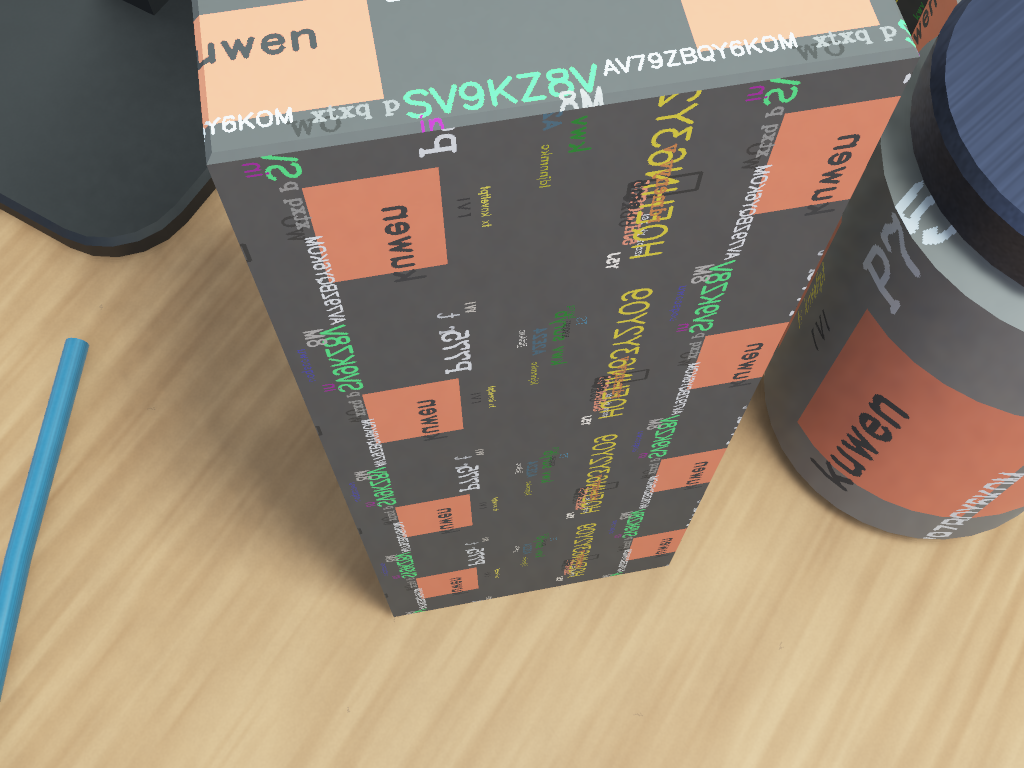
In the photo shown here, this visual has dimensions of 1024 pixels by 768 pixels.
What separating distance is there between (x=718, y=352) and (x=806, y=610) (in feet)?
0.468

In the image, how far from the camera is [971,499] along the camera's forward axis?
0.267 metres

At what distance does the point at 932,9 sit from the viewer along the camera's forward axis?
304 mm

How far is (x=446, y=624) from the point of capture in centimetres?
29.2

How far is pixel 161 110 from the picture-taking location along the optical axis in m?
0.351

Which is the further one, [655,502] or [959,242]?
[655,502]

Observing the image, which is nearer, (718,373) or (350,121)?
(350,121)

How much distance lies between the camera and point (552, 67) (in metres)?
0.115

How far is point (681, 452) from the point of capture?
0.217m

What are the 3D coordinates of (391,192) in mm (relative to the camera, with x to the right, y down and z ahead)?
(-13, -21, 121)

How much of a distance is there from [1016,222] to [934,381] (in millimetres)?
49

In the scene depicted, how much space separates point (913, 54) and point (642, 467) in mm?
117

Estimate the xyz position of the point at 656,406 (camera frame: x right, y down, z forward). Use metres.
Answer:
(0.025, 0.004, 0.192)

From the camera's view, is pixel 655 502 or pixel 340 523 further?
pixel 340 523

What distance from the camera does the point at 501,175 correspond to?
12.2 centimetres

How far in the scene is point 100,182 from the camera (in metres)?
0.339

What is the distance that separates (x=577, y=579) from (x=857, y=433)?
0.082 metres

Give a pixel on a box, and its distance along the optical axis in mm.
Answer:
(535, 251), 138 mm
